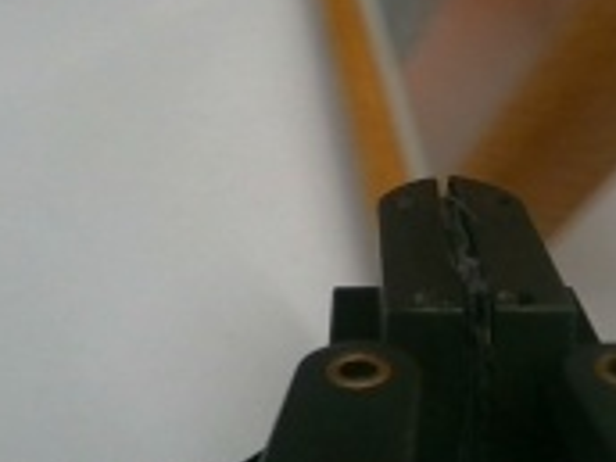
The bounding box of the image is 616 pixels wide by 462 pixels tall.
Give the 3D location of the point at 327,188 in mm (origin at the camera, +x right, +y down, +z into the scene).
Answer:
(5, -10, 181)

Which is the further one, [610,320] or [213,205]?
[213,205]

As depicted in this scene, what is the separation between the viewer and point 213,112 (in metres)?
0.20

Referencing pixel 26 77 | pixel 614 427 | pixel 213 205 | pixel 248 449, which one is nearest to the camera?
pixel 614 427

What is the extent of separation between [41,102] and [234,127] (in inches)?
2.03

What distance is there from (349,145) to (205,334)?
2.23 inches

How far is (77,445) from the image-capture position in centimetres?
15.5

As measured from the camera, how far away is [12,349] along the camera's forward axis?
168 mm

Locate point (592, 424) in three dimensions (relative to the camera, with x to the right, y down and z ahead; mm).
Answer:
(23, 16, 62)

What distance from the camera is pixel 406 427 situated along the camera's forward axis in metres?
0.06

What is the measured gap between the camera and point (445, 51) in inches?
5.62

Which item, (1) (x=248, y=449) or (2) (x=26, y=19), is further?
(2) (x=26, y=19)

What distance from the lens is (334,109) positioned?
0.19 meters

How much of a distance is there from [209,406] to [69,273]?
0.150 feet

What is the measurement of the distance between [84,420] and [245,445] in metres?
0.03

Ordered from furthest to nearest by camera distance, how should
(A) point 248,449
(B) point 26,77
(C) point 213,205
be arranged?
(B) point 26,77 > (C) point 213,205 > (A) point 248,449

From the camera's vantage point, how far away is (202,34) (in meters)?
0.21

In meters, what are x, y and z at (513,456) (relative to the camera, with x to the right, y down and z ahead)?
(0.020, 0.022, 0.075)

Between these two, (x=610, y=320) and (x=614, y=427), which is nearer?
(x=614, y=427)

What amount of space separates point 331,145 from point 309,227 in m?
0.02

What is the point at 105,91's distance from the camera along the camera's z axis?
0.20 meters

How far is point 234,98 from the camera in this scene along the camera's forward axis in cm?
19.9
